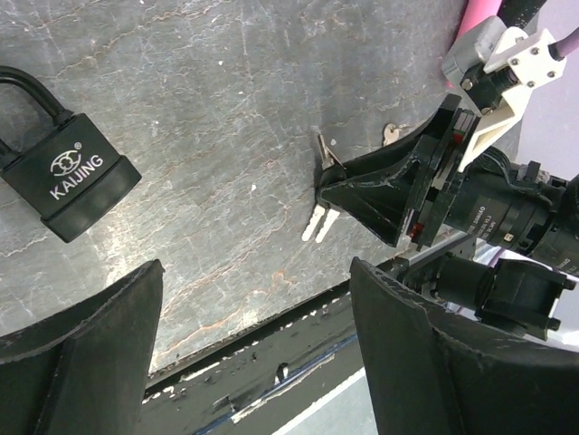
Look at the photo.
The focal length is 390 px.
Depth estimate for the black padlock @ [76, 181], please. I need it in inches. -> 8 in
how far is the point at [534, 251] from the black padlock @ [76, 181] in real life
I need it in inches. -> 11 in
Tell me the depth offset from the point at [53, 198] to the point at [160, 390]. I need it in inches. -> 4 in
